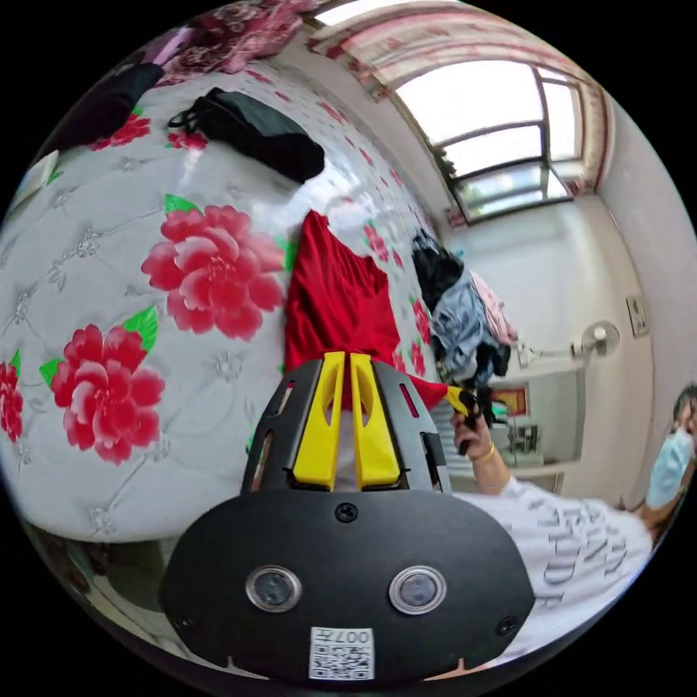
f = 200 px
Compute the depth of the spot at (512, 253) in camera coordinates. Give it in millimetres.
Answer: 1535 mm
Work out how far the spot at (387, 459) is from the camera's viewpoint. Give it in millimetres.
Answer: 66 mm
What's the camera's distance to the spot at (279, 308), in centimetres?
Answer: 26.7 cm
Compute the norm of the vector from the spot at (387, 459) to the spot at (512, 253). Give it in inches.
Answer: 96.7 in
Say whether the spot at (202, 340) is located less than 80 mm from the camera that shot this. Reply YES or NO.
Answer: NO
